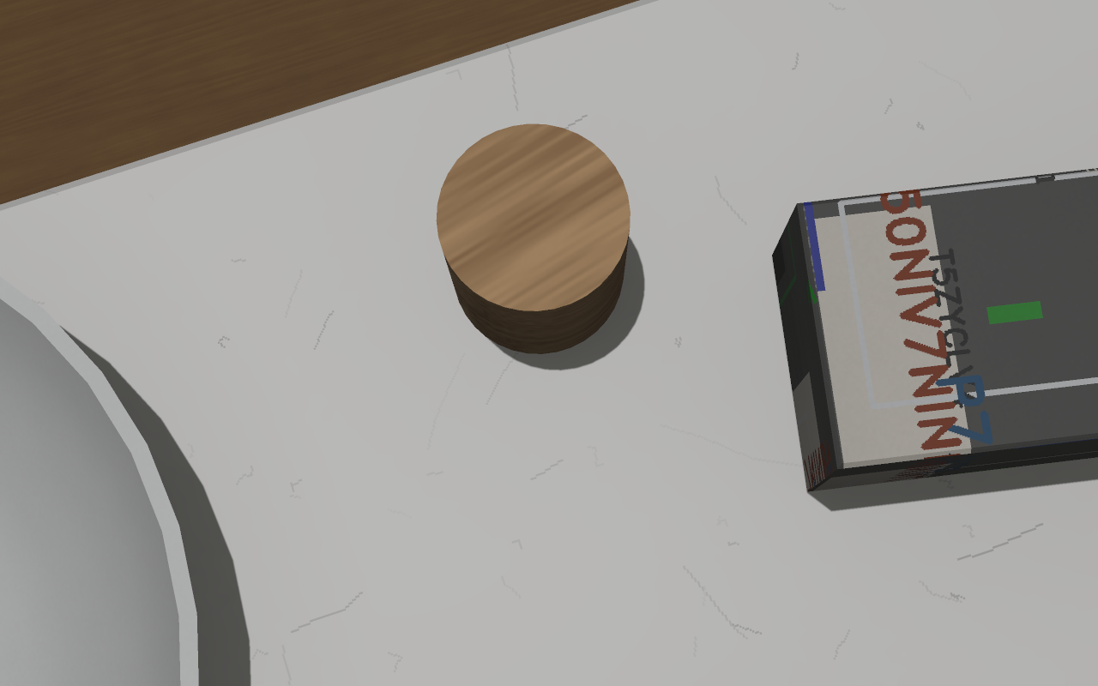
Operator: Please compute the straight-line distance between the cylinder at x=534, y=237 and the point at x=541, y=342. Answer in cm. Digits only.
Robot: 3.0
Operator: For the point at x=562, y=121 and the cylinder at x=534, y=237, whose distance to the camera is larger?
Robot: point at x=562, y=121
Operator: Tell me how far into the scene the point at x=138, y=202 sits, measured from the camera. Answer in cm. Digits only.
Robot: 31.8
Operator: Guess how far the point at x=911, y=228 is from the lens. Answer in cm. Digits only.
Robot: 27.6
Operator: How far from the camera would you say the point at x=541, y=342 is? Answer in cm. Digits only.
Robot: 30.0
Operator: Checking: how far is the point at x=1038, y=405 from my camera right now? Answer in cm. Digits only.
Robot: 27.0
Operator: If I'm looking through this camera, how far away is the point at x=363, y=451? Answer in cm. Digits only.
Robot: 30.8
